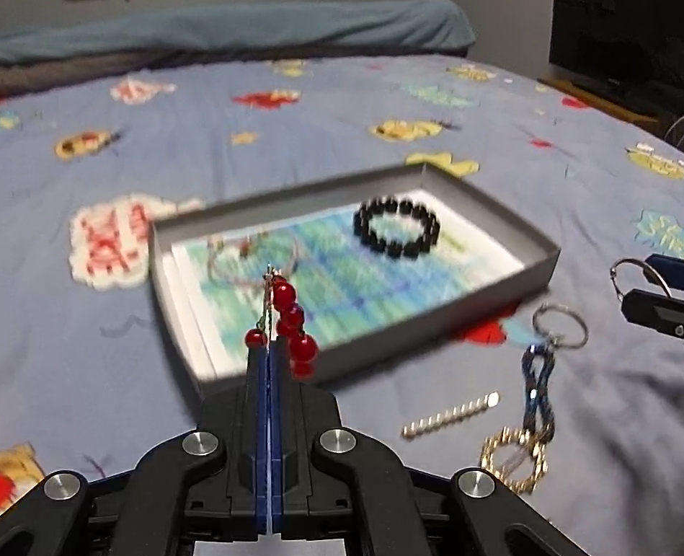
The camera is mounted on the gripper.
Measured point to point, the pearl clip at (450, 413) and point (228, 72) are 37.5 inches apart.
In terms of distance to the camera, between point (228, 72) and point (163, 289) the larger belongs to point (228, 72).
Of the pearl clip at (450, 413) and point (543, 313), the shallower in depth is the pearl clip at (450, 413).
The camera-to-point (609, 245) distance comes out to 15.9 inches.
